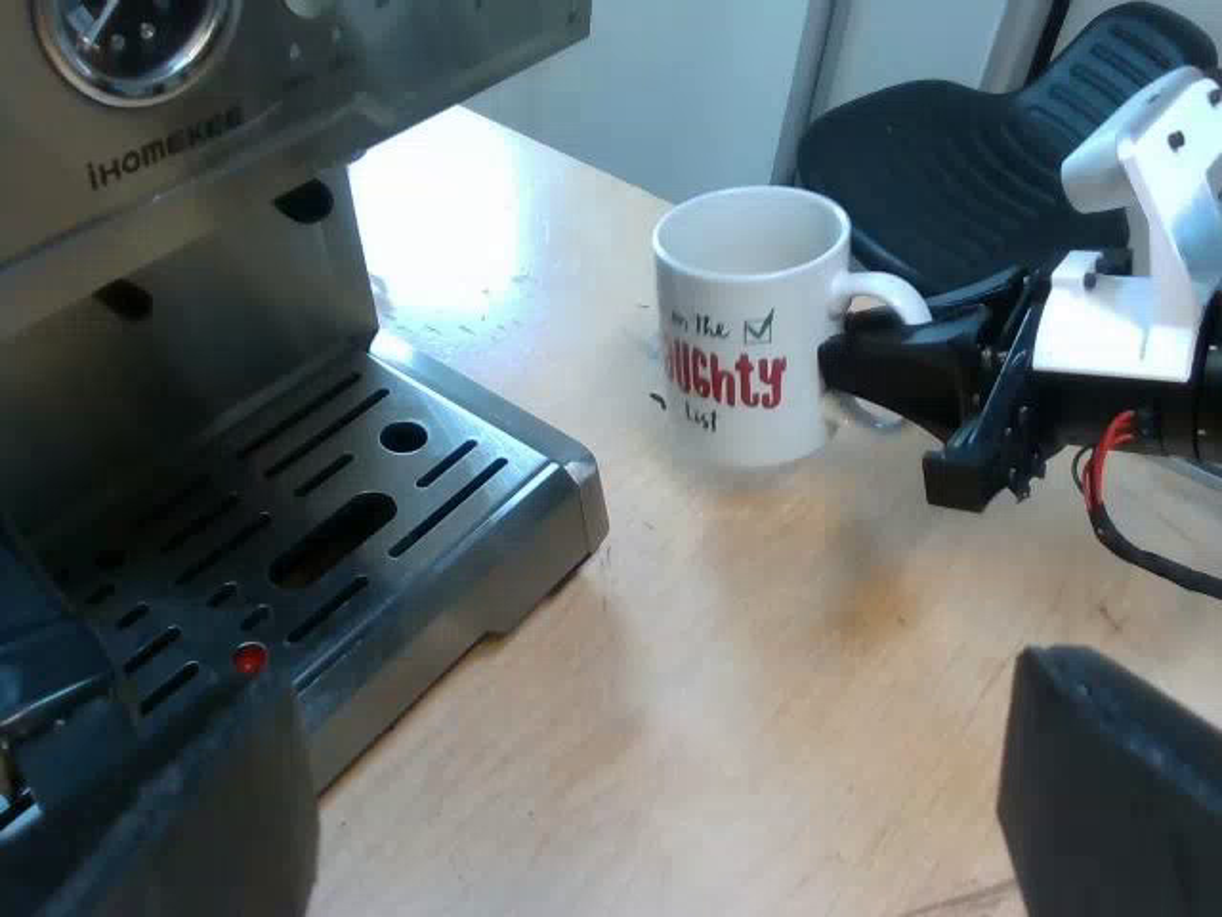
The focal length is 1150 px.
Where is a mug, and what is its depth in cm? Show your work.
Location: (747, 325)
Edge pixels: (661, 335), (929, 312)
Size in pixels = √((929 - 661)² + (335 - 312)²) = 269 px
Physical size ≈ 10.8 cm
Distance from the camera = focal length × physical size / size in pixels = 1150 × 10.8 / 269 = 46.2 cm
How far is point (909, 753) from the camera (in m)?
0.448
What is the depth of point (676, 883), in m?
0.401
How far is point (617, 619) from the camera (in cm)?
47.9
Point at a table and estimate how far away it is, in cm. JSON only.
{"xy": [764, 669], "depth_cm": 46.9}
